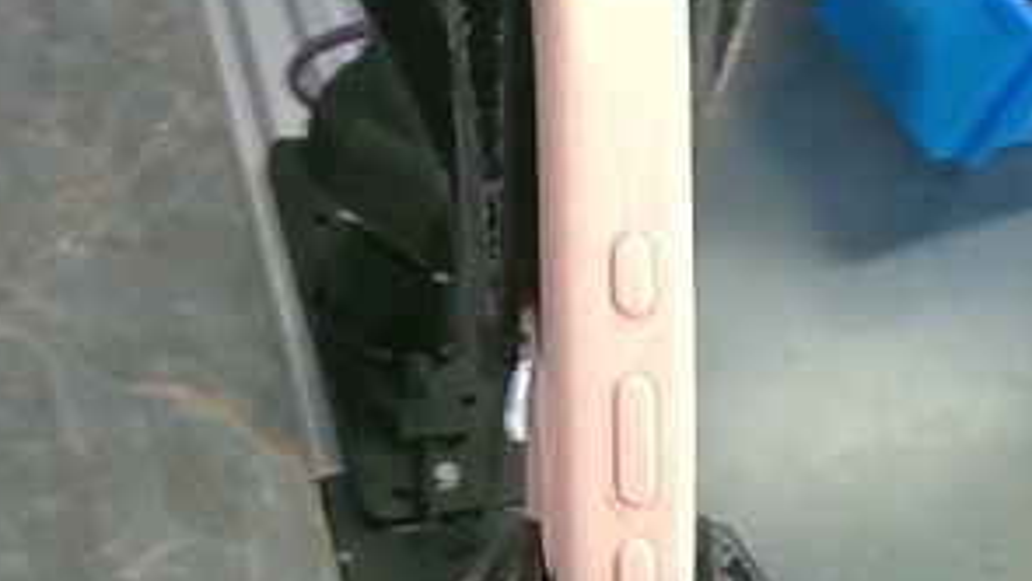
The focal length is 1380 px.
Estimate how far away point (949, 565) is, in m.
0.62
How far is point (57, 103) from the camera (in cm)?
59.4
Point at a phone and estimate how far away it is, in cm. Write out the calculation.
Location: (610, 386)
Endpoints: (543, 544), (694, 544)
Size in pixels = 694 - 543 = 151 px
True size ≈ 1.3 cm
Distance = focal length * true size / size in pixels = 1380 * 1.3 / 151 = 11.9 cm
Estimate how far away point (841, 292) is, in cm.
71.0
